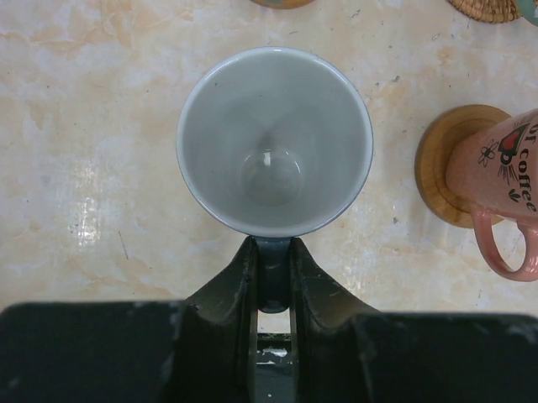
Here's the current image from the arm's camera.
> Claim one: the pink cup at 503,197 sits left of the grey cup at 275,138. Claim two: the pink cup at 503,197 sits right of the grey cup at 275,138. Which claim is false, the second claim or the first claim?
The first claim
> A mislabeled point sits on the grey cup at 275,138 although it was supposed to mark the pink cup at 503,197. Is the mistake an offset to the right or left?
Left
